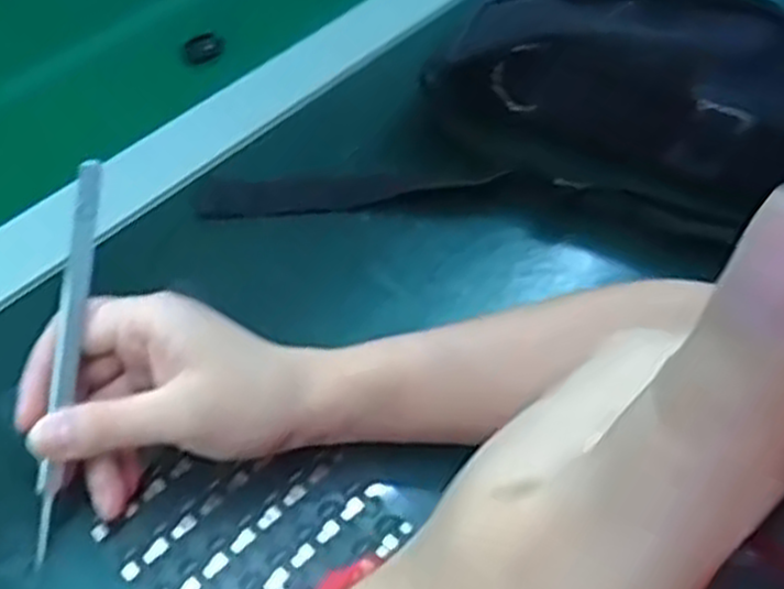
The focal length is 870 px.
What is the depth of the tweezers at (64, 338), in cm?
35.2
